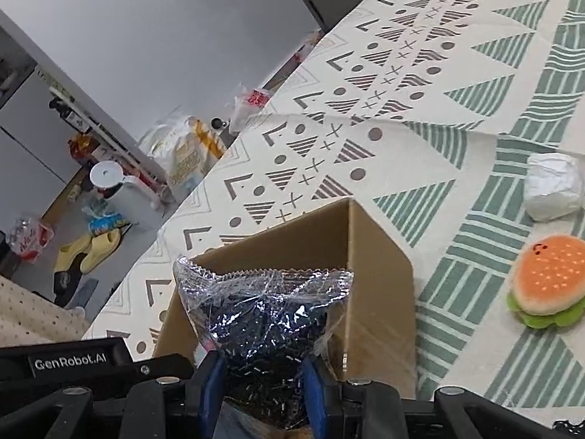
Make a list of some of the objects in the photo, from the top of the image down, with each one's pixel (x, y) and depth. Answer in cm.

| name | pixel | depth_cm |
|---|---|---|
| white plastic bag | [248, 103] | 143.6 |
| white plastic bag | [185, 147] | 129.7 |
| white wrapped item | [554, 187] | 23.7 |
| yellow shoe | [102, 246] | 165.9 |
| yellow shoe | [66, 254] | 187.2 |

